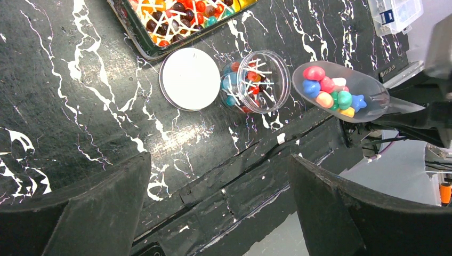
Which direction, left or right, aligns the end effector with the jar located at (x=256, y=90)?
=> Right
Along the approach direction, how far is the jar located at (x=256, y=90) past the fingertips? Use centimeters.
=> About 18.7 centimeters
